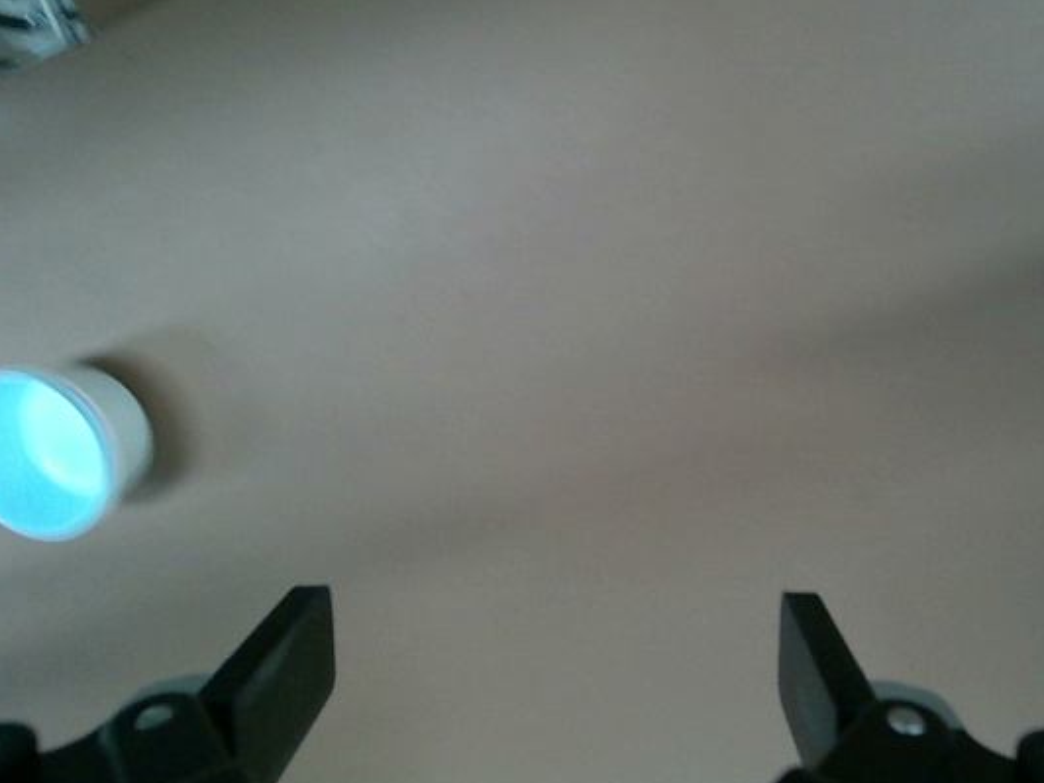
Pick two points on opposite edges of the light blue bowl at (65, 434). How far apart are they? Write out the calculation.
True span ≈ 11.7 cm
Edge pixels: (65, 371), (65, 538)
Apparent span = 538 − 371 = 167 px
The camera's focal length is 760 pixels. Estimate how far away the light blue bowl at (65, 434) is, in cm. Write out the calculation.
Depth = focal length × true span / apparent span = 760 × 11.7 / 167 = 53.2 cm
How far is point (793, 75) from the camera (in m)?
0.448
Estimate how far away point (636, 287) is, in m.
0.488
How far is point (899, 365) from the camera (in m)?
0.477
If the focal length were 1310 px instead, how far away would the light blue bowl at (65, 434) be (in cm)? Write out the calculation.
Depth = focal length × true span / apparent span = 1310 × 11.7 / 167 = 91.8 cm
